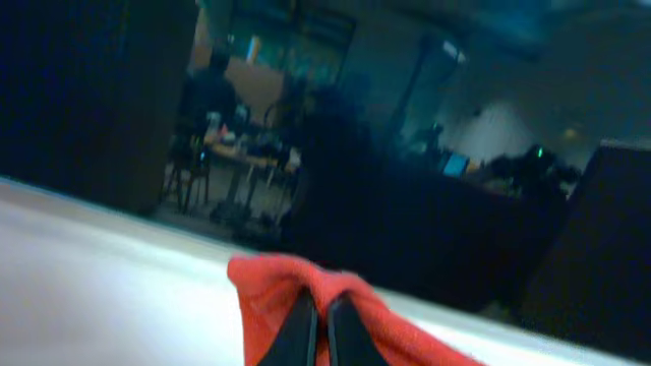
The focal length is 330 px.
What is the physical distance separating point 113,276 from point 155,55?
27.4cm

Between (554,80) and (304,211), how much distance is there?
338 mm

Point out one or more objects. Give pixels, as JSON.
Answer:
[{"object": "shirt", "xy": [265, 295]}]

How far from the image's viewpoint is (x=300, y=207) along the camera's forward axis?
1.415 ft

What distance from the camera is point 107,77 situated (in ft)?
1.28

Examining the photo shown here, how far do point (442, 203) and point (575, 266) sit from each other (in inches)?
8.22

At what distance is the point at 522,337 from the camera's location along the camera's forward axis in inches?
17.75

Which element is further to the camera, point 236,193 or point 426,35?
point 236,193

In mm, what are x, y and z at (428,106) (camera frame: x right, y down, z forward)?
(122, -92, 394)

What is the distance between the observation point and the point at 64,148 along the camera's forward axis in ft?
1.35

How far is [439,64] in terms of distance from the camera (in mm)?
381

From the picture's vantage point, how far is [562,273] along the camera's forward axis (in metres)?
0.45

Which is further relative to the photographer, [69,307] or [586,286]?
[586,286]

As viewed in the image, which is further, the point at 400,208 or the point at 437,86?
the point at 400,208

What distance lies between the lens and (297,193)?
0.43 meters

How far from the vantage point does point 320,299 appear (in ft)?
0.27

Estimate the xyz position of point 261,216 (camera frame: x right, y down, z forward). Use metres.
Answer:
(-0.086, 0.044, 0.435)

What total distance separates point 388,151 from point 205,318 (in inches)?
12.36
